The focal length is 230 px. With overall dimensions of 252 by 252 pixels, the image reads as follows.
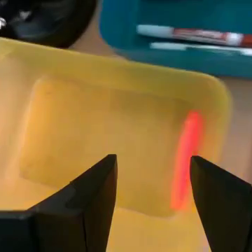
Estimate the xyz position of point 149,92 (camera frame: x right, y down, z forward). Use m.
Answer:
(0.022, -0.031, 0.209)

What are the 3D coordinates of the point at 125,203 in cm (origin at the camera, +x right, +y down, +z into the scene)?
(0.0, 7.2, 20.9)

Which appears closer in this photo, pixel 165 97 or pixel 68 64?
pixel 68 64

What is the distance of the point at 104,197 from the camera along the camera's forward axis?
0.08 meters

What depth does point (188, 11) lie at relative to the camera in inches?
8.12

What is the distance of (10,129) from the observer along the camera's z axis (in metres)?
0.23

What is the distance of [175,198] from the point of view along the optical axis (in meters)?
0.20

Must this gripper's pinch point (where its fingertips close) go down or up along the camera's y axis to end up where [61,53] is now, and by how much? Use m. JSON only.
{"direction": "up", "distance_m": 0.070}

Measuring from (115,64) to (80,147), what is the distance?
9.8 centimetres

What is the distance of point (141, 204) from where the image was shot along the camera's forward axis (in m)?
0.21

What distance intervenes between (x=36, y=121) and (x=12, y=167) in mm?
53

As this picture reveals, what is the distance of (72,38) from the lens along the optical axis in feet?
0.72

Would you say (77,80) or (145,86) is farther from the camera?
(77,80)

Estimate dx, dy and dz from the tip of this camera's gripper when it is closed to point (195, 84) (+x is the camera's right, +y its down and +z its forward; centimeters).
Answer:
(3.2, -4.9, 4.5)

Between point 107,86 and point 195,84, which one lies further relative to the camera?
point 107,86

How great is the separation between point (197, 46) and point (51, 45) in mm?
131

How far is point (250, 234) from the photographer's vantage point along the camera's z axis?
60mm

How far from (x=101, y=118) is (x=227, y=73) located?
11.9 cm

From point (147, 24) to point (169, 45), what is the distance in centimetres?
3.4

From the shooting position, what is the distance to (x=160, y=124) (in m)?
0.21

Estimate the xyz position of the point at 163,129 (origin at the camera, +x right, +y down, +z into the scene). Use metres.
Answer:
(0.034, 0.003, 0.207)

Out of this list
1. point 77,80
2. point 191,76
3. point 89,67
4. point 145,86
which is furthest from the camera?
point 77,80

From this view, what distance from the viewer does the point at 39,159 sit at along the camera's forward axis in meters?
0.23

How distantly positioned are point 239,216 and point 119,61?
0.11 meters

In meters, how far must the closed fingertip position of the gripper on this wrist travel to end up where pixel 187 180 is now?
0.10

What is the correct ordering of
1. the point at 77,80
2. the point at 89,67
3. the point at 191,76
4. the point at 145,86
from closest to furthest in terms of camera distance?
the point at 191,76
the point at 89,67
the point at 145,86
the point at 77,80

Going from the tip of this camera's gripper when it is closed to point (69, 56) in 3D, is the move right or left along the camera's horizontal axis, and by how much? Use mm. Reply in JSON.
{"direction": "left", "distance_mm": 55}
